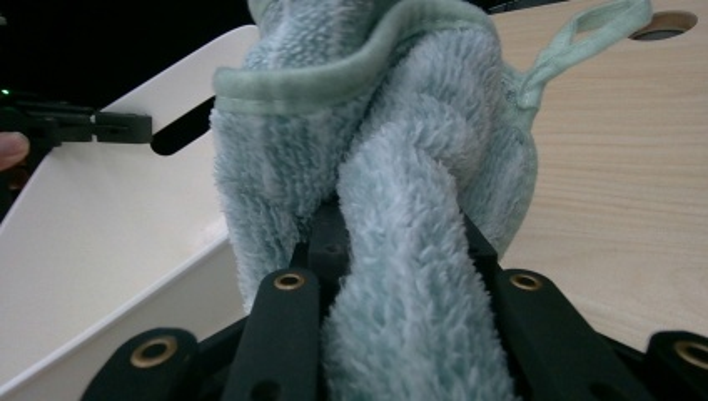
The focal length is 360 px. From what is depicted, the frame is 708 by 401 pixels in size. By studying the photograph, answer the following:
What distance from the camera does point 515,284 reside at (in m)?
0.07

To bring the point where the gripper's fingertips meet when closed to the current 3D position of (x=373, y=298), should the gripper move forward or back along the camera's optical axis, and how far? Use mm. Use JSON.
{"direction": "back", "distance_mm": 46}

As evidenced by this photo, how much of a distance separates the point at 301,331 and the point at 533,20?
0.47 metres

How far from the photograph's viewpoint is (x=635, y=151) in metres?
0.24

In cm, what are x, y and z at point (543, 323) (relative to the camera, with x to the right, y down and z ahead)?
(3.2, 2.1, 6.1)

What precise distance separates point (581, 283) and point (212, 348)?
0.661ft

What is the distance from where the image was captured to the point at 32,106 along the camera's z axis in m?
0.27

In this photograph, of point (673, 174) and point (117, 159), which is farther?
point (117, 159)

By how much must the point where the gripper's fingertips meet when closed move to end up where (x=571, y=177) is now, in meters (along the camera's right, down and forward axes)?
(0.141, -0.022, 0.136)

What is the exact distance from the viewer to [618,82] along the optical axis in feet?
0.96

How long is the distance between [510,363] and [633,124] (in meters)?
0.27

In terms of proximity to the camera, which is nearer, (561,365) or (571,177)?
(561,365)

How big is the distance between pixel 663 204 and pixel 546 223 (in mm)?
62

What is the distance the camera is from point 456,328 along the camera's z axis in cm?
6.2

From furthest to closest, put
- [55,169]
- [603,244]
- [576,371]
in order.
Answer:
[55,169] → [603,244] → [576,371]

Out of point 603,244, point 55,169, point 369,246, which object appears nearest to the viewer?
point 369,246

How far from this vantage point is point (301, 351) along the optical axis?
0.06 metres

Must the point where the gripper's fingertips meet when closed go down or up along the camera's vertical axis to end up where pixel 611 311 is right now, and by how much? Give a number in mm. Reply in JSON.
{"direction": "down", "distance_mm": 50}

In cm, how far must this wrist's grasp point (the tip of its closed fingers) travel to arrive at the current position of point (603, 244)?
16.8

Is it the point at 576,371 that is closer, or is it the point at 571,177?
the point at 576,371

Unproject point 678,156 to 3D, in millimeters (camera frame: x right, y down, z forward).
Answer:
(205, -28, 227)

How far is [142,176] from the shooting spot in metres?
0.33

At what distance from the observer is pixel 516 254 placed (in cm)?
22.5

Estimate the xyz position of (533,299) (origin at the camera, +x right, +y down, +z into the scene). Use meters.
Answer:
(0.033, 0.019, 0.067)

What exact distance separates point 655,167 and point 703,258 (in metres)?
0.07

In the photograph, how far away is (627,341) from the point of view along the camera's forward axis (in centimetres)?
17.2
